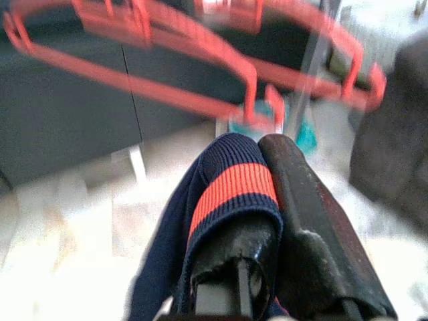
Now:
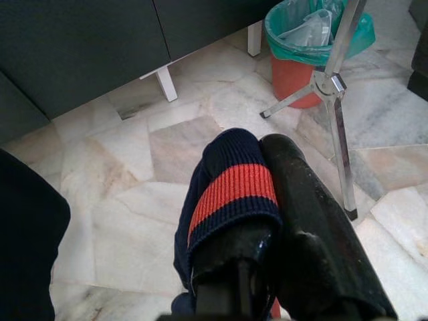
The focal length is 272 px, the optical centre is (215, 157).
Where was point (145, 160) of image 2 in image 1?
[105, 234]
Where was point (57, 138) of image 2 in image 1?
[16, 205]
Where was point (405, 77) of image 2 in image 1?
[346, 173]
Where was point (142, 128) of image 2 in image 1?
[107, 201]
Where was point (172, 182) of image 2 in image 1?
[129, 257]
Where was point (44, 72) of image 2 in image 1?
[18, 148]
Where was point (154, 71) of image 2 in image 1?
[126, 148]
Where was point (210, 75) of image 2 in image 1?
[178, 156]
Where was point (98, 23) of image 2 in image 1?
[79, 111]
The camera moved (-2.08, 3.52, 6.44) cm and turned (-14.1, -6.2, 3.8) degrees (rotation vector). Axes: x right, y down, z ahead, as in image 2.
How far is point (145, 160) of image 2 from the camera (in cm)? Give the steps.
Match in image 1: (105, 234)
Lens distortion: small
With the camera's turn undone = (105, 234) rotated by (14.1, 6.2, -3.8) degrees = (144, 169)
Disparity in y = 169 - 160 = 9 px, too small to triangulate
Estimated depth ~ 84.9 cm
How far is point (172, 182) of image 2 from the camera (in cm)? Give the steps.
Match in image 1: (129, 257)
Lens distortion: small
With the camera's turn undone = (129, 257) rotated by (14.1, 6.2, -3.8) degrees = (169, 188)
Disparity in y = 188 - 182 = 6 px, too small to triangulate
Estimated depth ~ 79.9 cm
